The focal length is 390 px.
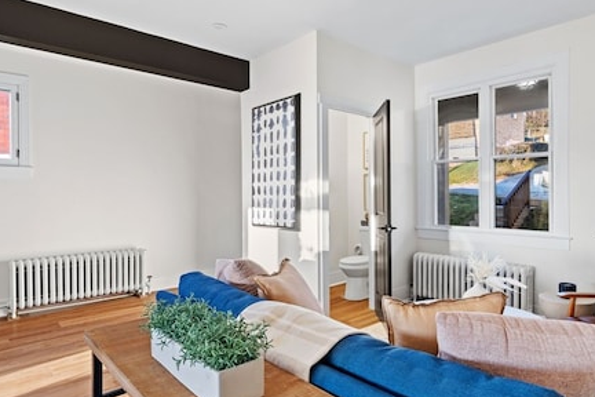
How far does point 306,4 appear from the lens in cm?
310

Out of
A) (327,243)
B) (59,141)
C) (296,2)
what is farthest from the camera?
(59,141)

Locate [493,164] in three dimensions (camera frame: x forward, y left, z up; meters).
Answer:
(3.79, -1.96, 0.33)

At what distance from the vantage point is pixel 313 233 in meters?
3.62

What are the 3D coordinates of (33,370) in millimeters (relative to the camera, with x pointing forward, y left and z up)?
(2788, 1789, -1177)

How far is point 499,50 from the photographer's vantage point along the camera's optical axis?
3750mm

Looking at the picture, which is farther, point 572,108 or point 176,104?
point 176,104

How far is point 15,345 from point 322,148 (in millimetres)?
2967

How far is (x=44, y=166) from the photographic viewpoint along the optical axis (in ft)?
13.7

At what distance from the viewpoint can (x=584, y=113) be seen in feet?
10.5

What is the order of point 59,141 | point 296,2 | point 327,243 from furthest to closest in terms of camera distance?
point 59,141
point 327,243
point 296,2

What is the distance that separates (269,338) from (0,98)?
4131mm

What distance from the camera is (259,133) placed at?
428 centimetres

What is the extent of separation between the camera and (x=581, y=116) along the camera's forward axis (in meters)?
3.20

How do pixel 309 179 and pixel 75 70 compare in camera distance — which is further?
pixel 75 70

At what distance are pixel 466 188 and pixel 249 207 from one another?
2.35 metres

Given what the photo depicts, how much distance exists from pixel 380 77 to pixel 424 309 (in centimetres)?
339

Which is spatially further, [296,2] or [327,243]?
[327,243]

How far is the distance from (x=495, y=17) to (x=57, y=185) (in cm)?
446

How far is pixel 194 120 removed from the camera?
514 cm

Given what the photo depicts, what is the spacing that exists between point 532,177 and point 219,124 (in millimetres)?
3761

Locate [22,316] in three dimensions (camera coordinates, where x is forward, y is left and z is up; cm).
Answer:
(397, 263, -114)

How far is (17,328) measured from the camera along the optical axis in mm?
3639
